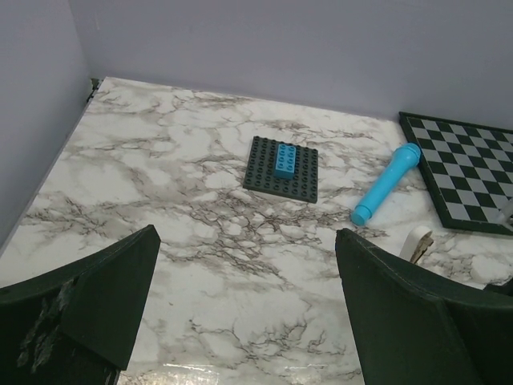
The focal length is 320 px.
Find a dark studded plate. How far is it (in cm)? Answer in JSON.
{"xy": [259, 180], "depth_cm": 53.5}
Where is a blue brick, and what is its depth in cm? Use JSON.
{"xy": [285, 158], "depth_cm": 54.7}
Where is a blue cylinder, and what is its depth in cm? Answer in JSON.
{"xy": [406, 156], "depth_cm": 59.4}
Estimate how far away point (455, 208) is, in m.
0.56
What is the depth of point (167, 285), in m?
0.41
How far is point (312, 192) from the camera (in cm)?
53.9
